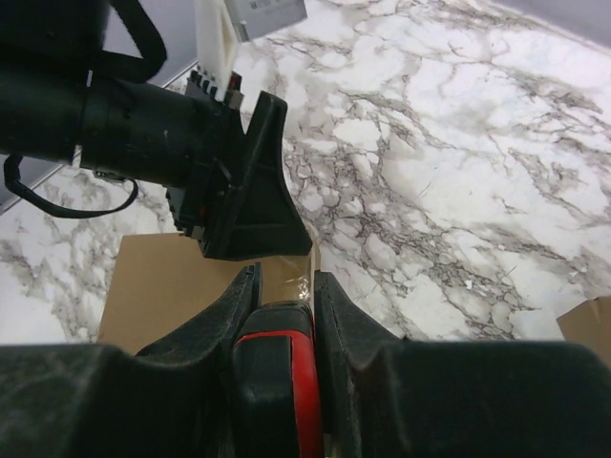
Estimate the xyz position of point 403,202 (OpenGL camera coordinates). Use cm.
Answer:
(9.6, 2.9, -37.7)

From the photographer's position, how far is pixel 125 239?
1.150 ft

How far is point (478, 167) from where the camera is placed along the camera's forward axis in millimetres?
377

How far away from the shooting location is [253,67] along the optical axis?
1.656 ft

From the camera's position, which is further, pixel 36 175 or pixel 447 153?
pixel 36 175

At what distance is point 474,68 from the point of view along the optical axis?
432 millimetres

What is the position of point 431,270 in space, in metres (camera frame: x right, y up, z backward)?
(0.113, -0.036, -0.343)

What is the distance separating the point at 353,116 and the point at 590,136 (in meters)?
0.241

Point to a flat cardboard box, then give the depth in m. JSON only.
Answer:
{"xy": [163, 287], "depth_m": 0.318}

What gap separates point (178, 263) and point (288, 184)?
15.1cm

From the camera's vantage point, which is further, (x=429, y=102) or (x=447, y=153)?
(x=429, y=102)

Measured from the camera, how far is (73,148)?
183 millimetres

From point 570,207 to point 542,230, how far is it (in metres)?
0.036

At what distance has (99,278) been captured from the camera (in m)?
0.411

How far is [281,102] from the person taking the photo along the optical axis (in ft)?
0.637

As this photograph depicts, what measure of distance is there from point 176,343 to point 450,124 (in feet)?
1.312

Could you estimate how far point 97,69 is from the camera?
176 millimetres

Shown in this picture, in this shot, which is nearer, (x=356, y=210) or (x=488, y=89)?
(x=356, y=210)

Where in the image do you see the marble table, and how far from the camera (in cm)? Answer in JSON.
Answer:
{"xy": [458, 191], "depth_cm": 37.1}
